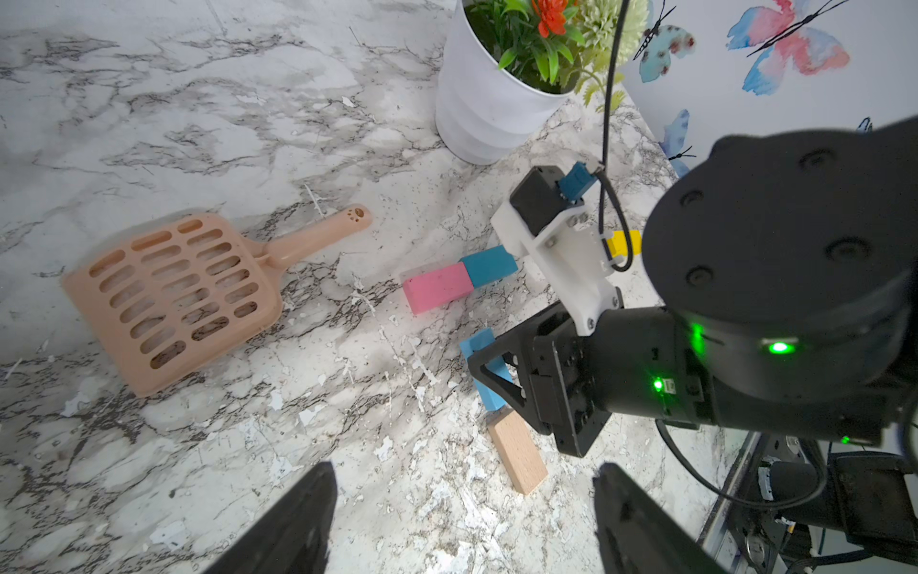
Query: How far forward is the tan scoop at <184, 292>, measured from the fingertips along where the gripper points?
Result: 12.2 cm.
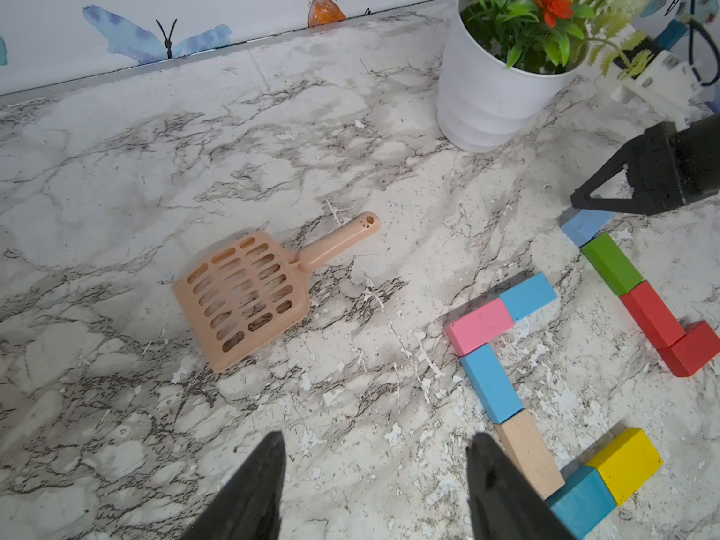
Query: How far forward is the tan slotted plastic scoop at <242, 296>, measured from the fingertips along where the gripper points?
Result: 16.2 cm.
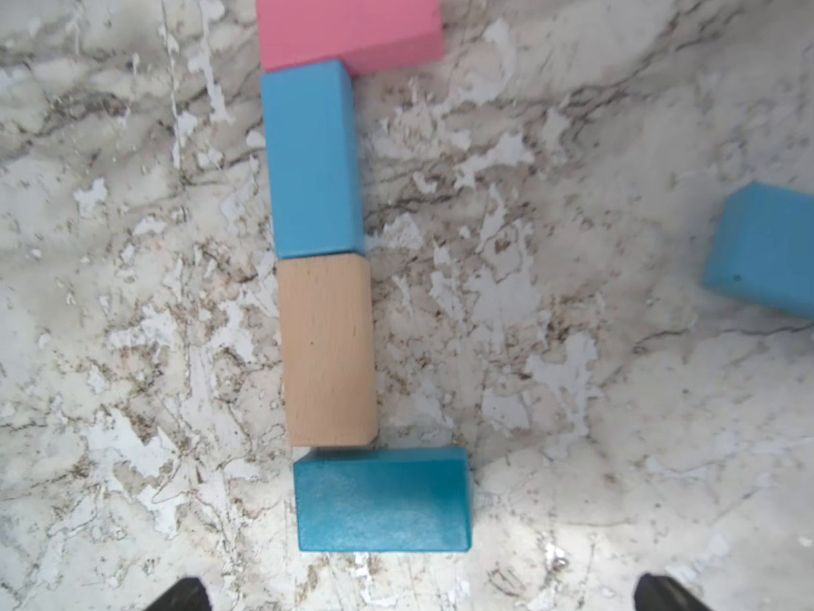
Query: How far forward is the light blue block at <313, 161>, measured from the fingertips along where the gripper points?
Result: 9.5 cm.
